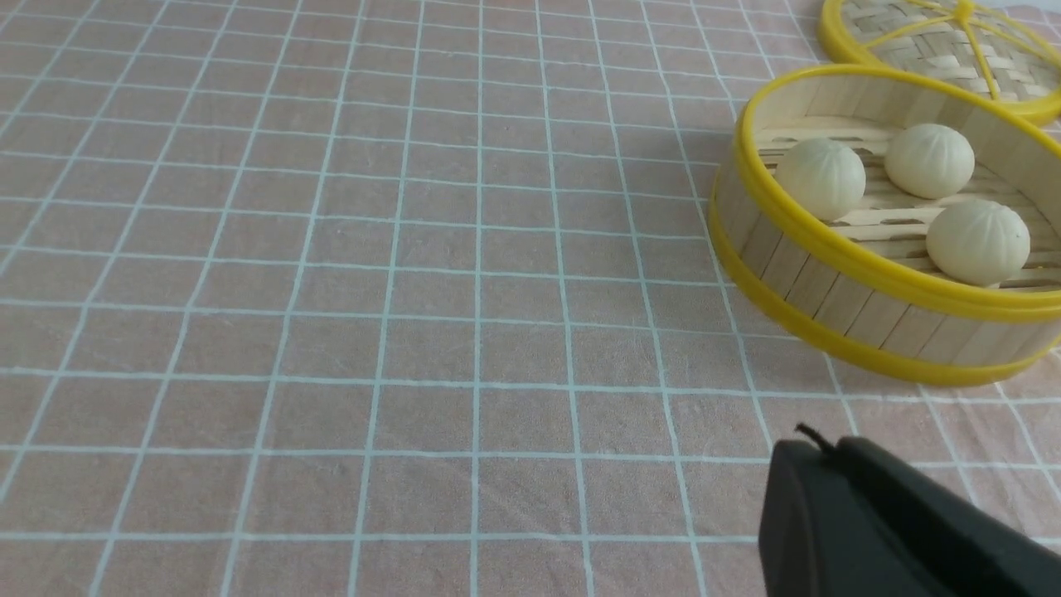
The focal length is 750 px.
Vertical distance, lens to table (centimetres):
30.2
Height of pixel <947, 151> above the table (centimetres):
5.8
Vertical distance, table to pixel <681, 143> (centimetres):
0.0
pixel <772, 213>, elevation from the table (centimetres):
5.6
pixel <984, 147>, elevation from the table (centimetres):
3.9
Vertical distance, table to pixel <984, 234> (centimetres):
5.7
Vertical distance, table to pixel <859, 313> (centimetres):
3.3
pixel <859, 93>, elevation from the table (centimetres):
4.7
